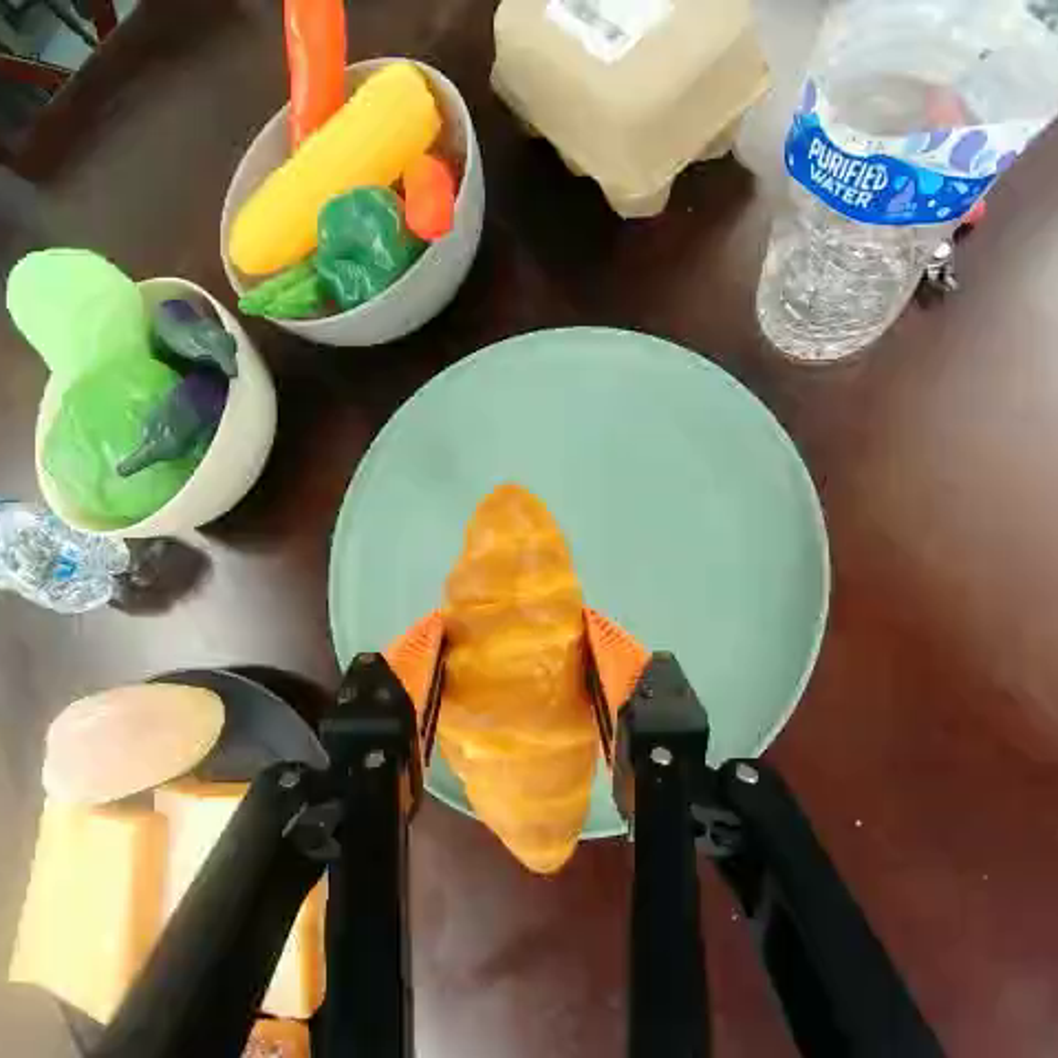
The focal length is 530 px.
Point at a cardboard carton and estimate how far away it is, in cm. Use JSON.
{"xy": [638, 100], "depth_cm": 24.3}
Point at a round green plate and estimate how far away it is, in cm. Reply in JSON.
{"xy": [671, 472], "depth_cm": 26.4}
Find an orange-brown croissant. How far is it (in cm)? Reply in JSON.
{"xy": [516, 730], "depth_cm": 16.9}
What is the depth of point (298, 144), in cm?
30.3
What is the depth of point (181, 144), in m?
0.464
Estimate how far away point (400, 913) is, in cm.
9.5
